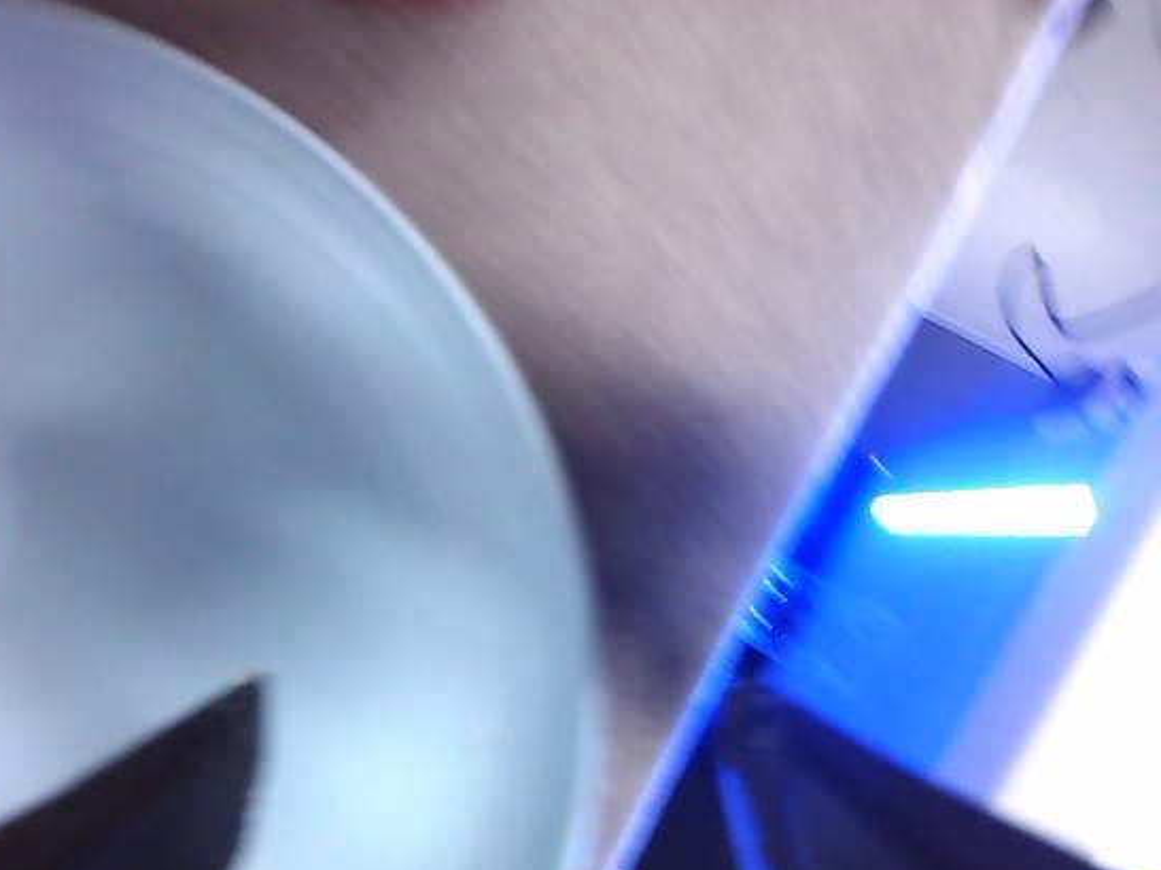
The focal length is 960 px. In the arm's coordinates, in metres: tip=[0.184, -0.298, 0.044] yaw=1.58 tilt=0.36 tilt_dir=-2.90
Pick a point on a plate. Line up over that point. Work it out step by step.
Plate: at (124, 423)
Going straight down, the gripper lands at: (512, 669)
Gap right in the image ≈ -0.071 m
Gap up in the image ≈ 0.044 m
Image right, in the arm's axes = (cos(yaw), sin(yaw)) = (cos(1.58), sin(1.58)) = (-0.009, 1.000)
Image up, in the arm's axes = (-sin(yaw), cos(yaw)) = (-1.000, -0.009)
Move = gap right · image right + gap up · image up = -0.071 · (-0.009, 1.000) + 0.044 · (-1.000, -0.009) = (-0.043, -0.071) m
New position = tip + move = (0.184, -0.298) + (-0.043, -0.071) = (0.141, -0.369) m
Length of the move = √((-0.043)² + (-0.071)²) = 0.083 m
Lined up to begin with (within 0.02 m)? 0.083 ≥ 0.02, so no
